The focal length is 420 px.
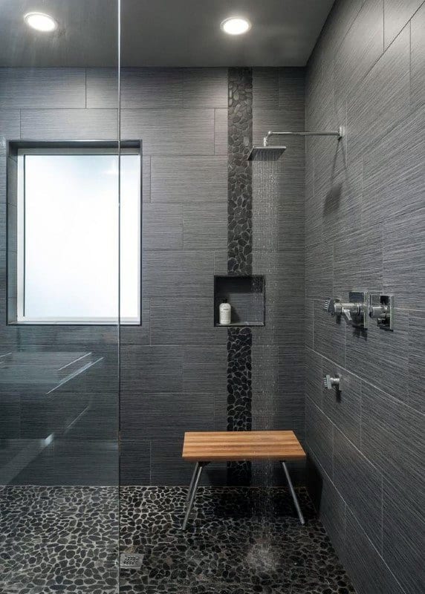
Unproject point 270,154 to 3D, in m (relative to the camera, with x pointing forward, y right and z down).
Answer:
(2.38, 0.33, -0.82)

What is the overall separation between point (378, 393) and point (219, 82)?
2141mm

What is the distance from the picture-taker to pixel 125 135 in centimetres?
268

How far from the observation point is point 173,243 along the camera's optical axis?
2.70m

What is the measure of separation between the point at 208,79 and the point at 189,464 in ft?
8.21

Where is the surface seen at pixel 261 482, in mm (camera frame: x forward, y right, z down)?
(2711, 322, 1206)

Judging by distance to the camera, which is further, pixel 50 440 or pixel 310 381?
pixel 310 381

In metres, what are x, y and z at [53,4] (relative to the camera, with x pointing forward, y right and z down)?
(0.88, -0.34, -0.62)

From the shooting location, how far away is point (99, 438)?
0.98 meters

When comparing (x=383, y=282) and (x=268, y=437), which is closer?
(x=383, y=282)

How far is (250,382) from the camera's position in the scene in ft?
8.96

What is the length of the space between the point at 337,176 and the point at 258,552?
1.91m

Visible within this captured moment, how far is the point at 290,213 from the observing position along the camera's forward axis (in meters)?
2.70

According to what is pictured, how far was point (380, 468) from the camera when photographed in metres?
1.54

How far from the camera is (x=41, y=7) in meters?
0.88

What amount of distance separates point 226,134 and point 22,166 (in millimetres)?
2048

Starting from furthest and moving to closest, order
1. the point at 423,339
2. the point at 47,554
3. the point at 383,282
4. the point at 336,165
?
the point at 336,165 > the point at 383,282 > the point at 423,339 > the point at 47,554

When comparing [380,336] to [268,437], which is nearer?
[380,336]

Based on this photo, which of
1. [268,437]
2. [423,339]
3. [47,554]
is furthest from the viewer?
[268,437]

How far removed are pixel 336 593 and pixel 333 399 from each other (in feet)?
2.71

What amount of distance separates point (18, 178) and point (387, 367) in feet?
4.31

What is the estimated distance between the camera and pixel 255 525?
2289mm

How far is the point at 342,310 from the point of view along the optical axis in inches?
71.7
